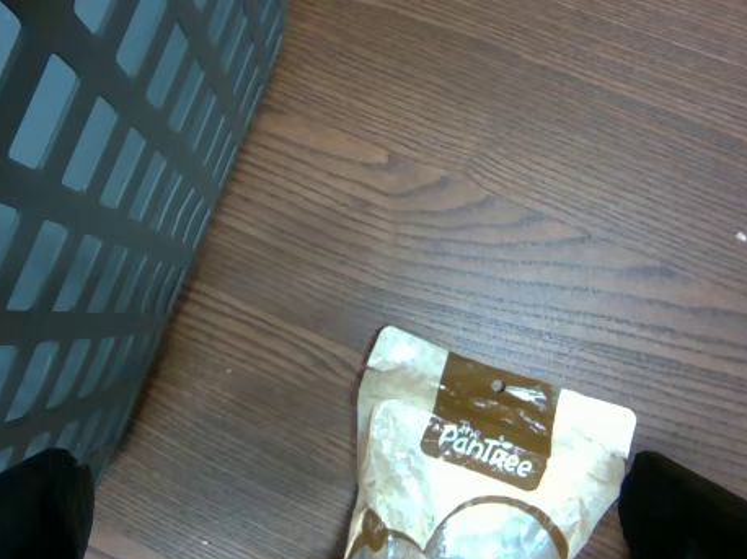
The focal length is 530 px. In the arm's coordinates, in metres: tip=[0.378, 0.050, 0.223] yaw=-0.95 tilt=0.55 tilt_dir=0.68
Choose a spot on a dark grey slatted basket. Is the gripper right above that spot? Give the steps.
Dark grey slatted basket: at (33, 121)
Going straight down, the gripper lands at: (349, 386)
Error right in the picture ≈ -0.072 m
Error up in the picture ≈ 0.076 m
Picture right, in the arm's axes = (cos(yaw), sin(yaw)) = (cos(-0.95), sin(-0.95)) = (0.582, -0.813)
Picture up, in the arm's axes = (-sin(yaw), cos(yaw)) = (0.813, 0.582)
Move = error right × picture right + error up × picture up = -0.072 × (0.582, -0.813) + 0.076 × (0.813, 0.582) = (0.020, 0.103) m
Goal = tip + move = (0.378, 0.050) + (0.020, 0.103) = (0.398, 0.153) m
Length of the move = √(0.020² + 0.103²) = 0.105 m
Lined up (within 0.02 m)? 0.105 ≥ 0.02, so no
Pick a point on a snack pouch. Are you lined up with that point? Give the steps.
Snack pouch: at (493, 450)
Going straight down, the gripper lands at: (349, 386)
Error right in the picture ≈ 0.082 m
Error up in the picture ≈ -0.034 m
Picture right, in the arm's axes = (cos(yaw), sin(yaw)) = (cos(-0.95), sin(-0.95)) = (0.582, -0.813)
Picture up, in the arm's axes = (-sin(yaw), cos(yaw)) = (0.813, 0.582)
Move = error right × picture right + error up × picture up = 0.082 × (0.582, -0.813) + (-0.034) × (0.813, 0.582) = (0.020, -0.086) m
Goal = tip + move = (0.378, 0.050) + (0.020, -0.086) = (0.398, -0.036) m
Length of the move = √(0.020² + (-0.086)²) = 0.088 m
Lined up (within 0.02 m)? 0.088 ≥ 0.02, so no
